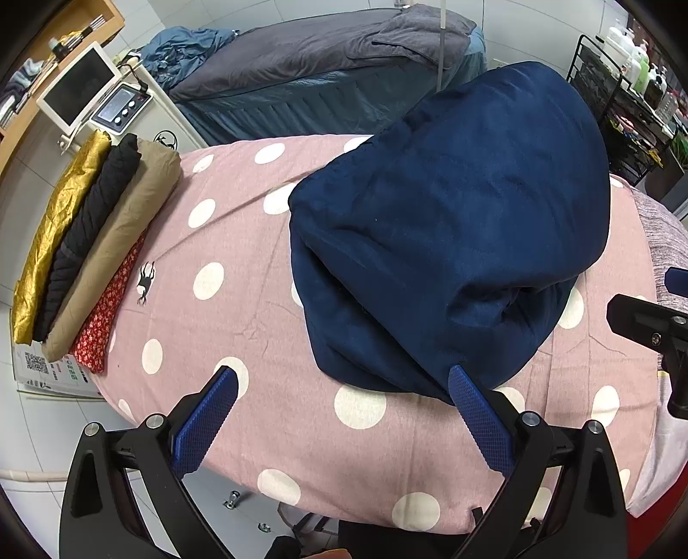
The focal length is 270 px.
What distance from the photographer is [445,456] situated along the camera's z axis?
275mm

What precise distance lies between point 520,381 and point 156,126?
1.39m

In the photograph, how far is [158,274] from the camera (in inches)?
18.31

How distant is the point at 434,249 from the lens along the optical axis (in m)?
0.17

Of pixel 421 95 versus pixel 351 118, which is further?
pixel 351 118

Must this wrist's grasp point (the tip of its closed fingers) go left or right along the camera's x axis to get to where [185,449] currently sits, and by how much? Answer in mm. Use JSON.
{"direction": "left", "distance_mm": 48}

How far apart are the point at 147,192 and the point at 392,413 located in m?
0.63

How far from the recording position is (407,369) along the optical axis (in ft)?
0.75

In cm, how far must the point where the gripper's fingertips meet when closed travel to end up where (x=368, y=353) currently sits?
12.4

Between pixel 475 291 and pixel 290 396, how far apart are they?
0.29 meters

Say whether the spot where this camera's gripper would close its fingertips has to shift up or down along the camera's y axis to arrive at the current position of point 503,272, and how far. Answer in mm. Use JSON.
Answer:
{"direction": "up", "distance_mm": 44}

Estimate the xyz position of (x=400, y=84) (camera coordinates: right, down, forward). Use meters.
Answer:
(0.192, -0.694, 0.684)

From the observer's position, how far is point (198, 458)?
0.213ft

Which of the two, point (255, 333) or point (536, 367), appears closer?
point (536, 367)

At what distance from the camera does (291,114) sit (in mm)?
1012

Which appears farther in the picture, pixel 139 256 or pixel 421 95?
pixel 421 95

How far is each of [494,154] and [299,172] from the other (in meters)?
0.40

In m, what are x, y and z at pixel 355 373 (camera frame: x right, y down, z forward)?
(0.014, 0.103, 0.301)

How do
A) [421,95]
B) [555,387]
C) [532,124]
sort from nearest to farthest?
[532,124]
[555,387]
[421,95]

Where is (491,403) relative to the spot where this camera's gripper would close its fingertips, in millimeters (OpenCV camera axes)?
(49, 4, -60)

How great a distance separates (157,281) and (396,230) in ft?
1.69

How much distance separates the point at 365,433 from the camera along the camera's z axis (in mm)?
308

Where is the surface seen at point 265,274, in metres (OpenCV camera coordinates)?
(-0.127, -0.021, 0.413)

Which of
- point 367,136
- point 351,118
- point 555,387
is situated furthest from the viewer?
point 351,118

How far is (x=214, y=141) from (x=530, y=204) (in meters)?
1.81

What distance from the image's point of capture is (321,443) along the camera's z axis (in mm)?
313

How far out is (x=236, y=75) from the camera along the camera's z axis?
0.81 meters
